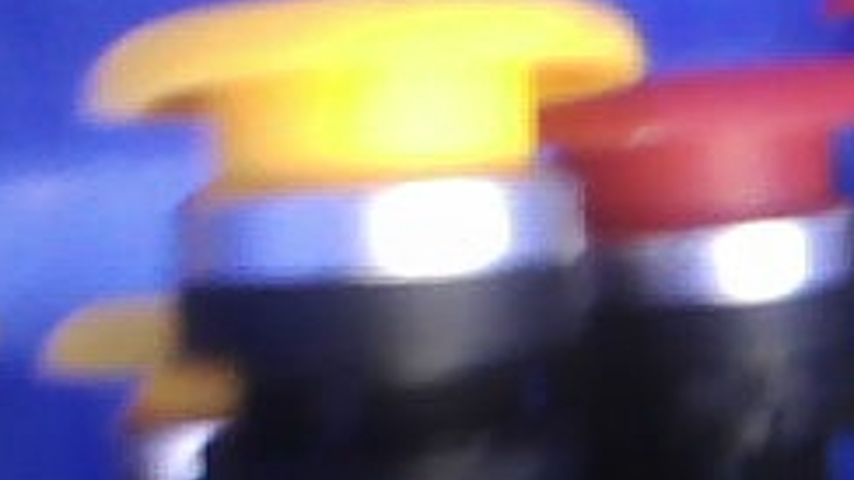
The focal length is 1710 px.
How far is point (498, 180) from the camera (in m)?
0.112
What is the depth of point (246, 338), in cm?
11.6
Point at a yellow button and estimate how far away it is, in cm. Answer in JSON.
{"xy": [351, 82], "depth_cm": 11.0}
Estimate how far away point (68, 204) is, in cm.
17.2
